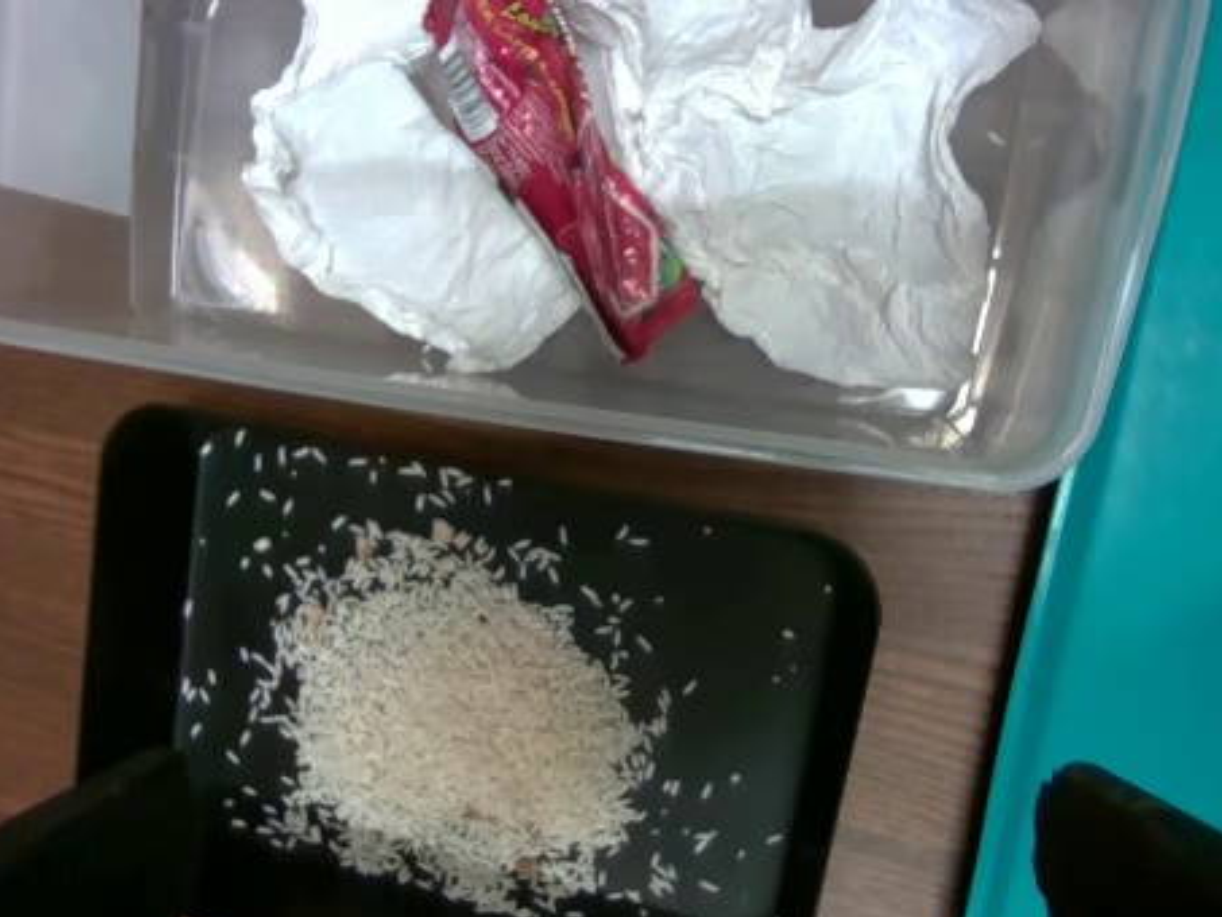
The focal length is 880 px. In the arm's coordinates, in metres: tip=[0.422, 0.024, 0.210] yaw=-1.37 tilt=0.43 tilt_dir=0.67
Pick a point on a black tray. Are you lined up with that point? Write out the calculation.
Black tray: pixel (748, 581)
Where the gripper would land: (742, 540)
Gap right in the picture ~ 0.003 m
Gap up in the picture ~ -0.015 m
Picture right, in the arm's axes = (cos(yaw), sin(yaw)) = (cos(-1.37), sin(-1.37)) = (0.199, -0.980)
Picture up, in the arm's axes = (-sin(yaw), cos(yaw)) = (0.980, 0.199)
Move = gap right * picture right + gap up * picture up = 0.003 * (0.199, -0.980) + (-0.015) * (0.980, 0.199) = (-0.014, -0.006) m
Target = tip + move = (0.422, 0.024) + (-0.014, -0.006) = (0.408, 0.018) m
Distance to move = sqrt((-0.014)**2 + (-0.006)**2) = 0.015 m
Lined up (within 0.02 m)? 0.015 < 0.02, so yes
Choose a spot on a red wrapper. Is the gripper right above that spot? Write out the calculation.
Red wrapper: pixel (508, 63)
Where the gripper would land: (742, 540)
Gap right in the picture ~ -0.072 m
Gap up in the picture ~ 0.149 m
Picture right, in the arm's axes = (cos(yaw), sin(yaw)) = (cos(-1.37), sin(-1.37)) = (0.199, -0.980)
Picture up, in the arm's axes = (-sin(yaw), cos(yaw)) = (0.980, 0.199)
Move = gap right * picture right + gap up * picture up = -0.072 * (0.199, -0.980) + 0.149 * (0.980, 0.199) = (0.132, 0.100) m
Target = tip + move = (0.422, 0.024) + (0.132, 0.100) = (0.554, 0.124) m
Distance to move = sqrt(0.132**2 + 0.100**2) = 0.166 m
Lined up (within 0.02 m)? 0.166 >= 0.02, so no
